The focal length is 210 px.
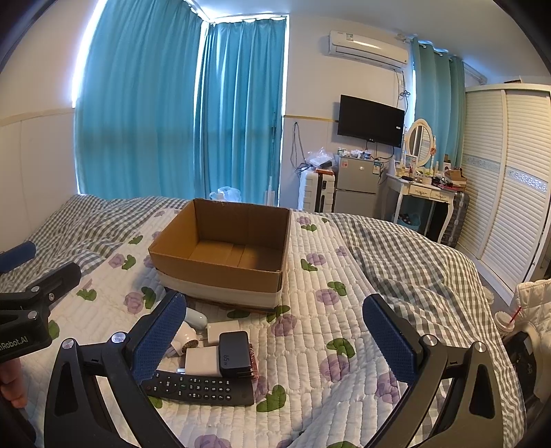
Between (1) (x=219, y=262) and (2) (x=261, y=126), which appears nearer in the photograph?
(1) (x=219, y=262)

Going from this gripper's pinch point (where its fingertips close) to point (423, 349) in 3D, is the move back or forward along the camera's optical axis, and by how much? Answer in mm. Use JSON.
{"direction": "back", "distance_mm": 73}

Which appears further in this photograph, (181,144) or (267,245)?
(181,144)

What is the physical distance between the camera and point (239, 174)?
7.543 feet

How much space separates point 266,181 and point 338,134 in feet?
3.097

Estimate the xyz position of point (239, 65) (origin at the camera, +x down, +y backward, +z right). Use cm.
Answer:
(-182.8, -178.4, -39.5)

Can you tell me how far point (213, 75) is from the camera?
1.827 meters

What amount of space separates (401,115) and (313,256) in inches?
85.51

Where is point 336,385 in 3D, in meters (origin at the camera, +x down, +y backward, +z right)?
(0.201, -0.217, 0.080)

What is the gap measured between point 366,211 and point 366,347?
6.011 feet

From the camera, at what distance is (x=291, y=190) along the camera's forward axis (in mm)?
2276

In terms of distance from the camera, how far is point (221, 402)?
7.59 inches

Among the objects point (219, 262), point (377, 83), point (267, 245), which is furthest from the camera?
point (377, 83)

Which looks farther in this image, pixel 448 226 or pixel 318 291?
pixel 448 226

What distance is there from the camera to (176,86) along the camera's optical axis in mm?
1436

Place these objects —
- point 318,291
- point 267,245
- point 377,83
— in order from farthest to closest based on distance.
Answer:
point 377,83
point 267,245
point 318,291

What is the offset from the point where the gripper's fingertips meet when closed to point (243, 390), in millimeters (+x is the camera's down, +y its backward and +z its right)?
(167, -85, -42)

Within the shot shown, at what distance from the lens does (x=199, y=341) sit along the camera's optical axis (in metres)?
0.296

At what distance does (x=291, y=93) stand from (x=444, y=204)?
6.597 ft

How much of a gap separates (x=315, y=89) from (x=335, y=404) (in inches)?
92.18

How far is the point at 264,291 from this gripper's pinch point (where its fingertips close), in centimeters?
19.2

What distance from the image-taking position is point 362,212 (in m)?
1.892

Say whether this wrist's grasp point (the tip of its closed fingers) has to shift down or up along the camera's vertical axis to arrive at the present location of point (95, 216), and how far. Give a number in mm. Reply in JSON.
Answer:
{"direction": "up", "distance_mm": 83}

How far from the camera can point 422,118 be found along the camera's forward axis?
166.6 cm

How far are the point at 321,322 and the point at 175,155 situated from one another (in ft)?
6.276

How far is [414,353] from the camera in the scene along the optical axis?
55 mm

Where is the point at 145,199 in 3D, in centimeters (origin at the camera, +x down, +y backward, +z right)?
(-11.8, -66.8, -47.7)
